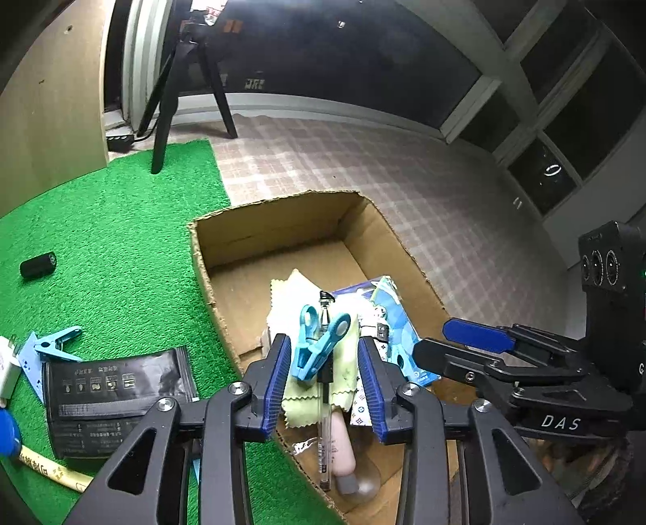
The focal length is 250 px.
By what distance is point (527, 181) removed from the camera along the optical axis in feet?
3.222

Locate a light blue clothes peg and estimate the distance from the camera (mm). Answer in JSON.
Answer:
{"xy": [319, 343], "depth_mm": 145}

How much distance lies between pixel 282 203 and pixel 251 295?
78mm

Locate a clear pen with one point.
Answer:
(325, 436)

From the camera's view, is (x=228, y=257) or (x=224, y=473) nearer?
(x=224, y=473)

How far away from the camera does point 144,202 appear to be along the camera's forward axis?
20.0cm

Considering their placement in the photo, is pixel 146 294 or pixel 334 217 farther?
pixel 334 217

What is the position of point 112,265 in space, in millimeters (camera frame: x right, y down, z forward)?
(-189, -9, 161)

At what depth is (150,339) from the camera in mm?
152

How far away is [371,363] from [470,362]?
0.187ft

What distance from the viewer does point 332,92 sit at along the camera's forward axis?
0.425 meters

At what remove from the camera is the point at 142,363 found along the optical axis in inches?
5.18

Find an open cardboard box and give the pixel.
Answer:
(226, 323)

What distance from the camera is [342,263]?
0.251 meters

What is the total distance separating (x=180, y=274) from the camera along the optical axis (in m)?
0.185

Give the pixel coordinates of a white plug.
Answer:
(8, 368)

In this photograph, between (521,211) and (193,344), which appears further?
(521,211)

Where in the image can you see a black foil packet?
[117, 396]

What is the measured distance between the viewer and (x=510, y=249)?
1.604 ft

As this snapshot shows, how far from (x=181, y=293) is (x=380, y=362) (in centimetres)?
16.4

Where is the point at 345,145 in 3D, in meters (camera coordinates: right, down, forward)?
(0.036, -0.227, 0.393)

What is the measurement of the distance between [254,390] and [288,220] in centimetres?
15.7

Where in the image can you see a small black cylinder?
[38, 265]
